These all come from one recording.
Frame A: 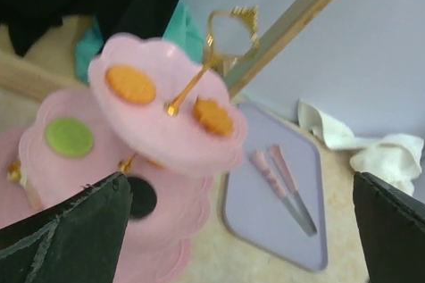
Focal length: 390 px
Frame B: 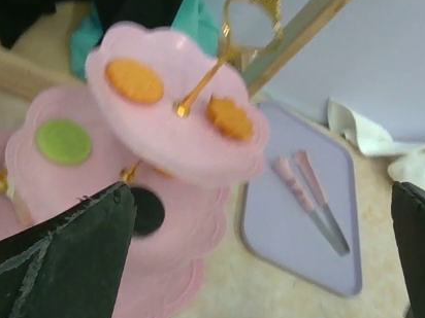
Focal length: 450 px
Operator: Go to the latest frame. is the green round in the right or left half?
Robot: Left.
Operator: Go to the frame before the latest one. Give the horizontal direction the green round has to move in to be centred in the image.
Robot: Right.
